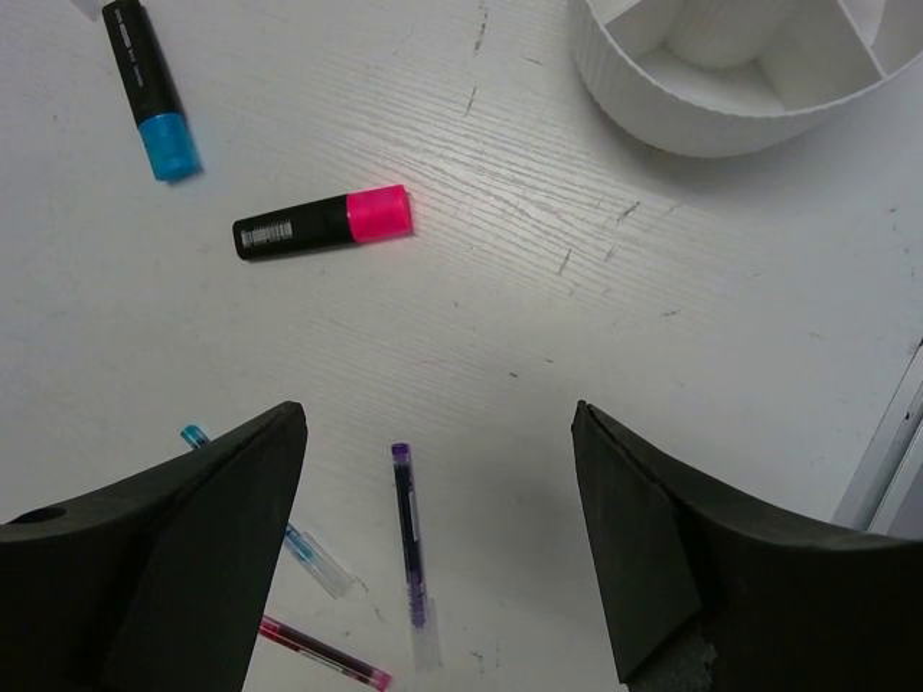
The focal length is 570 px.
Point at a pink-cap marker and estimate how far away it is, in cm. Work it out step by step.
Pixel: (372, 215)
Opposite edges: (318, 202), (327, 249)
Size in pixels = √((327 − 318)² + (249 − 202)²) = 48 px
Physical size ≈ 2.6 cm
Depth = focal length × physical size / size in pixels = 570 × 2.6 / 48 = 30.9 cm
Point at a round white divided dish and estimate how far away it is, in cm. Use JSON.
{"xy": [707, 78], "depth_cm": 27.4}
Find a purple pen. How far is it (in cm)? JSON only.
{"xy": [421, 619], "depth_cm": 34.6}
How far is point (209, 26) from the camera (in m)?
0.331
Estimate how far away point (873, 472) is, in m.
0.302
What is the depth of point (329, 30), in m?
0.321
